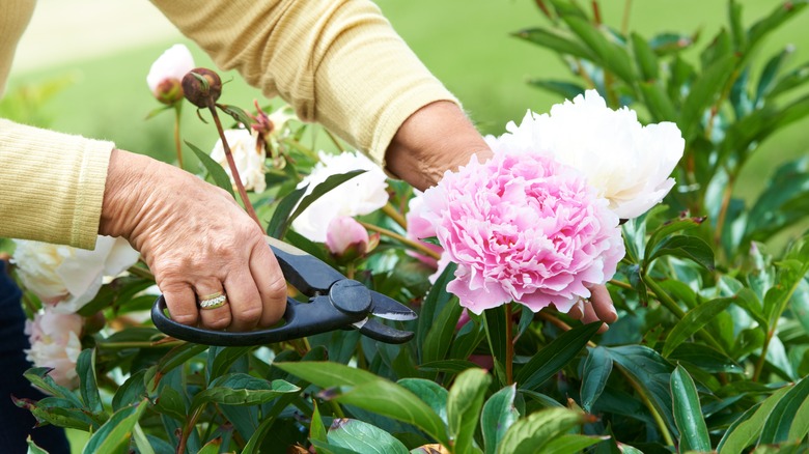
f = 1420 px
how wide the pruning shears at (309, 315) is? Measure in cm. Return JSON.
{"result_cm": 6.5}

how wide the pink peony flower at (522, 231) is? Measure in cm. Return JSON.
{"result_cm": 14.7}

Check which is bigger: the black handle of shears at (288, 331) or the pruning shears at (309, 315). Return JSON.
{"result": "pruning shears"}

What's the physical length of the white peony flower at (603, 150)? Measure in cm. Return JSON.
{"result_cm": 13.2}

